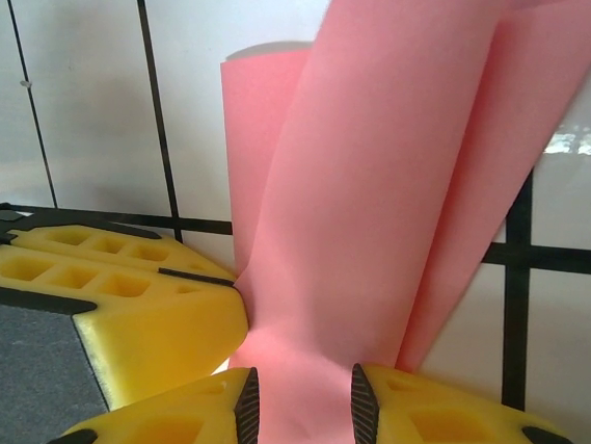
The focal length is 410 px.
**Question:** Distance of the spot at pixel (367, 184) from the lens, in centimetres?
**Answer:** It's roughly 8.2 centimetres from the lens.

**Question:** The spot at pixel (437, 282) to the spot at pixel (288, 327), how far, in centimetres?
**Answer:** About 4.1 centimetres.

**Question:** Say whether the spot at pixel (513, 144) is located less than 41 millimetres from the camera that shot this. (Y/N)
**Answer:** N.

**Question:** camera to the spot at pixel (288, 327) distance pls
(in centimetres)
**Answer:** About 10.4 centimetres.

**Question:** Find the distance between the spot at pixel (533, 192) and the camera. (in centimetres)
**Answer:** 6.6 centimetres from the camera.

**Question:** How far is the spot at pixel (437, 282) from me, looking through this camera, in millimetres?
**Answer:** It's about 79 millimetres away.

